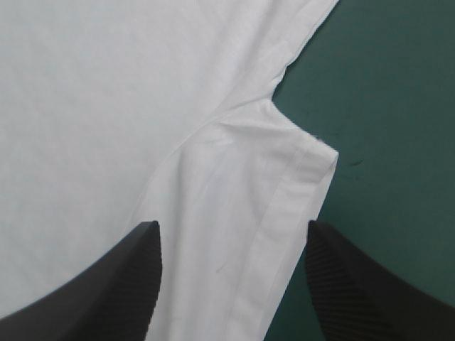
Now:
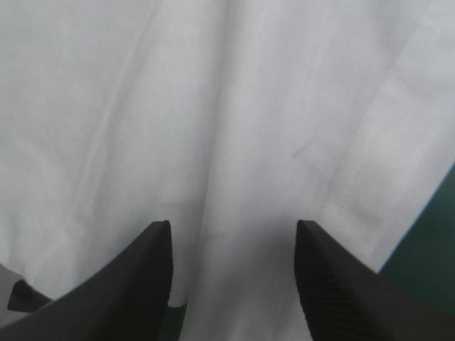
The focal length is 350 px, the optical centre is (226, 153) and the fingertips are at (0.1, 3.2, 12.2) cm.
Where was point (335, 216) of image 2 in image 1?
[241, 304]
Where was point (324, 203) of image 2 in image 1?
[235, 297]
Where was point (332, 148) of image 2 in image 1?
[236, 266]
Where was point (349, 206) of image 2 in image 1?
[246, 297]
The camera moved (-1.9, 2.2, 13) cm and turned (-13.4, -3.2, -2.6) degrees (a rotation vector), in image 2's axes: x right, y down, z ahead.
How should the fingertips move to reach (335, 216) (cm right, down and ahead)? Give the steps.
Same point in image 1: (241, 304)
Lens distortion: small
With the camera's turn undone = (241, 304) rotated by (13.4, 3.2, 2.6) degrees = (254, 216)
Disparity in x = 254 - 335 = -81 px
Pixels from centre = 254 - 226 = 28 px
Depth = (focal length * move right - pixels from centre * move ahead) / disparity = (350 * (-1.9) - 28 * 13) / (-81) = (-665 - 364) / (-81) = -1029 / (-81) = 12.7 cm
Right of the camera = (x - centre x) * depth / focal length = (335 - 226) * 12.7 / 350 = 4.0 cm
Down from the camera = (y - centre y) * depth / focal length = (216 - 153) * 12.7 / 350 = 2.3 cm
From the fingertips = (right, down, depth) - fingertips = (4.0, 2.3, 12.7) - (0.1, 3.2, 12.2) = (3.9, -0.9, 0.5) cm
Is that point where the fingertips would close? maybe
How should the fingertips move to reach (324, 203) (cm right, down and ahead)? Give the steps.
Same point in image 1: (235, 297)
Lens distortion: small
With the camera's turn undone = (235, 297) rotated by (13.4, 3.2, 2.6) degrees = (249, 209)
Disparity in x = 249 - 324 = -75 px
Pixels from centre = 249 - 226 = 23 px
Depth = (focal length * move right - pixels from centre * move ahead) / disparity = (350 * (-1.9) - 23 * 13) / (-75) = (-665 - 299) / (-75) = -964 / (-75) = 12.9 cm
Right of the camera = (x - centre x) * depth / focal length = (324 - 226) * 12.9 / 350 = 3.6 cm
Down from the camera = (y - centre y) * depth / focal length = (203 - 153) * 12.9 / 350 = 1.8 cm
From the fingertips = (right, down, depth) - fingertips = (3.6, 1.8, 12.9) - (0.1, 3.2, 12.2) = (3.5, -1.4, 0.7) cm
Is that point where the fingertips would close? maybe
